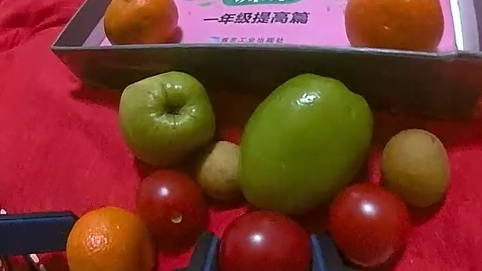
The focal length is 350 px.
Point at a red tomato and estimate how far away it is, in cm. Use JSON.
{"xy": [264, 258], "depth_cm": 10.2}
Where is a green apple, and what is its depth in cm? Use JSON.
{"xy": [166, 118], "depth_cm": 12.5}
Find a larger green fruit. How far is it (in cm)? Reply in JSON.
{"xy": [305, 144], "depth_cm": 11.0}
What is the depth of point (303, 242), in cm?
10.9
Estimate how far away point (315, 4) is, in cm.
17.0
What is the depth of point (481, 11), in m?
0.117
